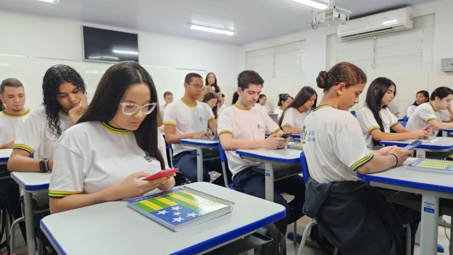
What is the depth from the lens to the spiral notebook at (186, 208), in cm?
97.1
